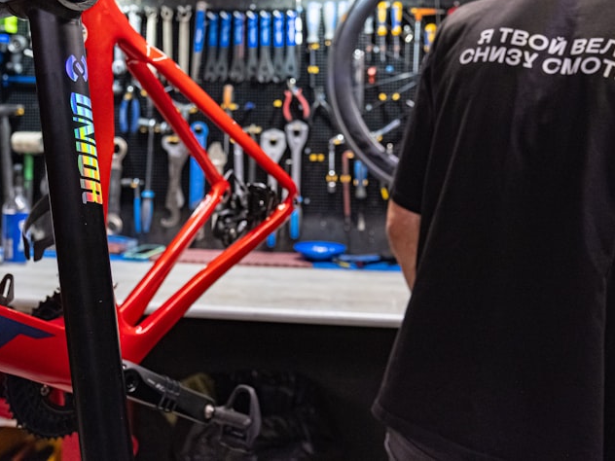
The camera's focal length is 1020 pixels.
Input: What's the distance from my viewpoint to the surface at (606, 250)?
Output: 150.4 cm
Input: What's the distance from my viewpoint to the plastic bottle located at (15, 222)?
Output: 260.3 cm
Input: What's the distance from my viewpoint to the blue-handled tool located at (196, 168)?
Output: 276.7 cm
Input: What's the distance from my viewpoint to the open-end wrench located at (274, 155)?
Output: 272.3 cm
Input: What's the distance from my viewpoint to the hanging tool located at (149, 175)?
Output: 280.6 cm
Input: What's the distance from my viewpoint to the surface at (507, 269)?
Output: 154.1 cm
